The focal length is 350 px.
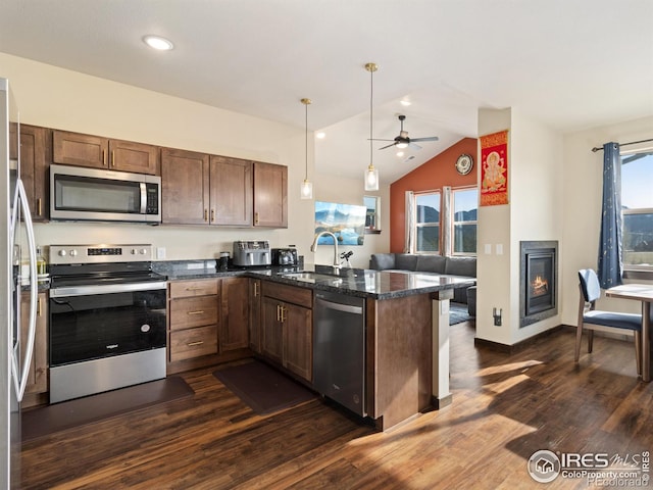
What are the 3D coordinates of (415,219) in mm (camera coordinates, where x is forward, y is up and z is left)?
(8586, 614, -2193)

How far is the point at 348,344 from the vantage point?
7.60ft

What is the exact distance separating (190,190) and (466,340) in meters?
3.61

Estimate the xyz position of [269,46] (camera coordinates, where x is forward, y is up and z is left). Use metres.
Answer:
(2.61, 1.48, 0.42)

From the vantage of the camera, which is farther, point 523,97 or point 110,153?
point 523,97

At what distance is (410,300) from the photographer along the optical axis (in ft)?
7.71

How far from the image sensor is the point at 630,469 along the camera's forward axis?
1.88m

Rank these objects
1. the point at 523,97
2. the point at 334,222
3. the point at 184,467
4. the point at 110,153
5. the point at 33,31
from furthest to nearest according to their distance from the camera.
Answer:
1. the point at 334,222
2. the point at 523,97
3. the point at 110,153
4. the point at 33,31
5. the point at 184,467

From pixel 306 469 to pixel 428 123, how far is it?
5788 mm

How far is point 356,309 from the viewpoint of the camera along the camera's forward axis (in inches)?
88.0

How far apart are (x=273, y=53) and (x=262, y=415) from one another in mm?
2686

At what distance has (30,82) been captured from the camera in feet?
9.43

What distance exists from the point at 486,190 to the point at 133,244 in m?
3.86

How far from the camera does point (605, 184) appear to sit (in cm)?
422

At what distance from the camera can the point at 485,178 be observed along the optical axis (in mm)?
4113

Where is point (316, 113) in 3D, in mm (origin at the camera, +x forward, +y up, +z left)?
(4035, 1513, 112)

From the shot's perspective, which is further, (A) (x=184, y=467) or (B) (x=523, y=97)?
(B) (x=523, y=97)

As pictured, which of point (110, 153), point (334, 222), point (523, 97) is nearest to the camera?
point (110, 153)

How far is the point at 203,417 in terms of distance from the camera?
2402 millimetres

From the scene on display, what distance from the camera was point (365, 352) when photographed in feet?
7.22

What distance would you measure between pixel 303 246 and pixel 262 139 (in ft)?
4.70

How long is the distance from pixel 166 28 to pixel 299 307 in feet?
7.23

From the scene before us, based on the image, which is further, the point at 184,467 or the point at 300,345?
the point at 300,345
